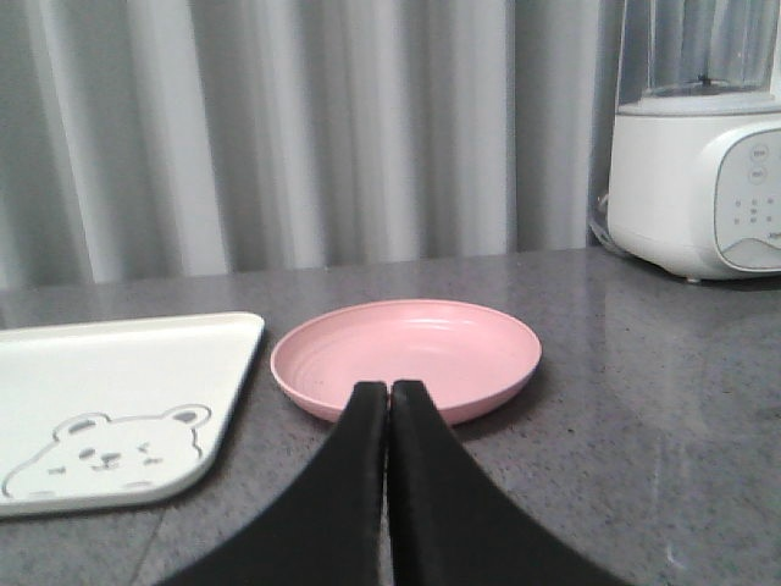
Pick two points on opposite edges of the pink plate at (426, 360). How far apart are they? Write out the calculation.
Actual span ≈ 19.3 cm
Edge pixels: (271, 358), (538, 363)
Span in pixels = √((538 - 271)² + (363 - 358)²) = 267 px
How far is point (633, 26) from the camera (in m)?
0.706
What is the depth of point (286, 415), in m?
0.420
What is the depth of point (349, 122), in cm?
76.7
